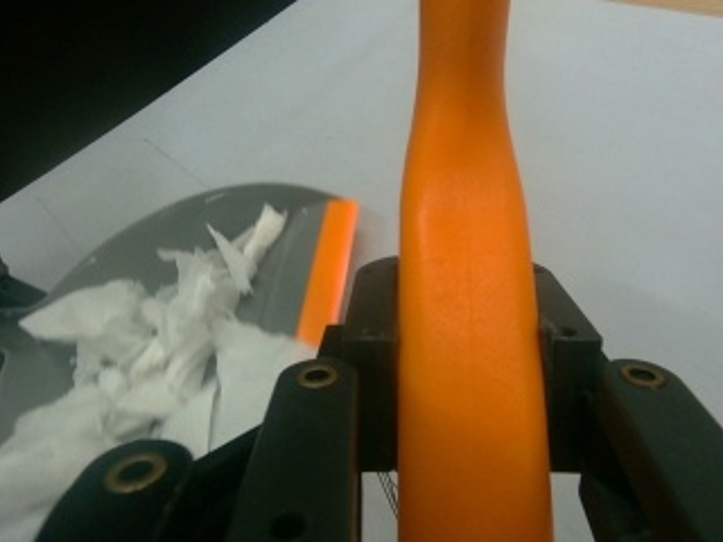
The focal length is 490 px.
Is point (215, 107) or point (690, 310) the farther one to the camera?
point (215, 107)

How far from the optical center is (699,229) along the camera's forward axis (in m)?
0.222

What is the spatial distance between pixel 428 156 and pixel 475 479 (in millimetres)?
56

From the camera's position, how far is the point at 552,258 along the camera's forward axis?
23.5 centimetres

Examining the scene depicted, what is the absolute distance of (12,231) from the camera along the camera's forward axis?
0.396 meters

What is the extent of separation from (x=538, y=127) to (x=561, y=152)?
27 millimetres

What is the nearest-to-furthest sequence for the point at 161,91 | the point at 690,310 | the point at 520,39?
the point at 690,310, the point at 520,39, the point at 161,91

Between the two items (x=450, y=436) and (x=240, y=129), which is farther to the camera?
(x=240, y=129)

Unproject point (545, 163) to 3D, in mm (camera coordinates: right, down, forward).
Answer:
(106, -62, 274)

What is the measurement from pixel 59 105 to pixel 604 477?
0.516 meters

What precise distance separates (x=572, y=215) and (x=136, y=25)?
42.7 cm

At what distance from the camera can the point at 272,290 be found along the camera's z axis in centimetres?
27.1

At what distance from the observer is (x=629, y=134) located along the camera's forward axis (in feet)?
0.878

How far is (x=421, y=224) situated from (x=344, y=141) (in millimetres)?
268

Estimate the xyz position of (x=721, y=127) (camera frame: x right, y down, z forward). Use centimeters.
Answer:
(19.8, -7.9, 25.1)

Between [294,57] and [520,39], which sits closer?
[520,39]

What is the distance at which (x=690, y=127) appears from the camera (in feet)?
0.845

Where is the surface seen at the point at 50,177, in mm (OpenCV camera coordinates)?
(-255, -78, 429)

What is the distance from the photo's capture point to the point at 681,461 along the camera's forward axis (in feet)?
0.167

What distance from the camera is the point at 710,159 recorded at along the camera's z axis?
0.242 meters

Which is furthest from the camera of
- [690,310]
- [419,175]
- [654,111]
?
[654,111]

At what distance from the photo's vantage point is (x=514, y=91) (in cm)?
31.8

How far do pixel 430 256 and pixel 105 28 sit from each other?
481 mm
